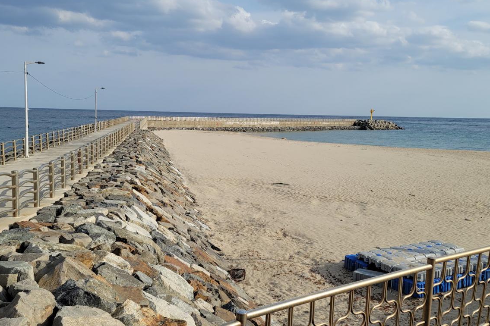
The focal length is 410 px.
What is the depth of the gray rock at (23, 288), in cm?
358.6
